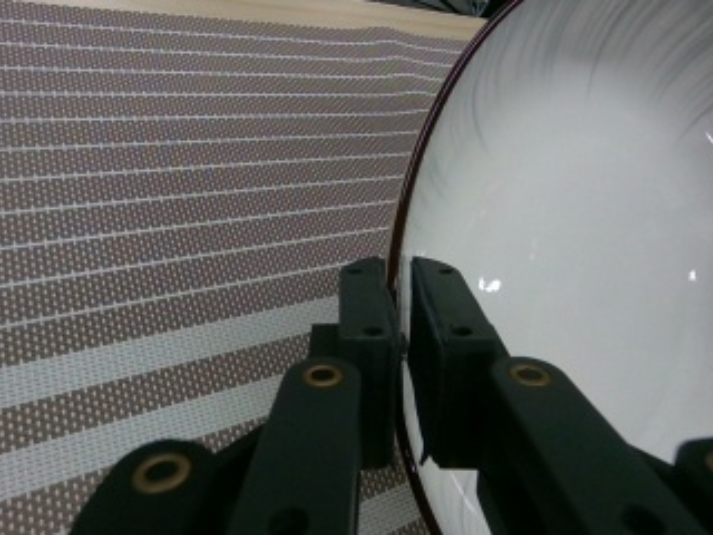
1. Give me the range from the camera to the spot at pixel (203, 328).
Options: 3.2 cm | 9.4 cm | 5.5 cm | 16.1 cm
16.1 cm
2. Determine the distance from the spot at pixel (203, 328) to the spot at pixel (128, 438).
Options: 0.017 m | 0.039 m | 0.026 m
0.039 m
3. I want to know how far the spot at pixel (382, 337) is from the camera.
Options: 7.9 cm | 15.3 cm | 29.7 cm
7.9 cm
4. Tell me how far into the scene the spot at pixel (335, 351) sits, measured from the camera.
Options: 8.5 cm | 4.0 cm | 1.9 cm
8.5 cm
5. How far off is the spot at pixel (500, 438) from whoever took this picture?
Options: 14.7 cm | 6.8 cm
6.8 cm
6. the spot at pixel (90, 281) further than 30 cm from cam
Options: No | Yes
No
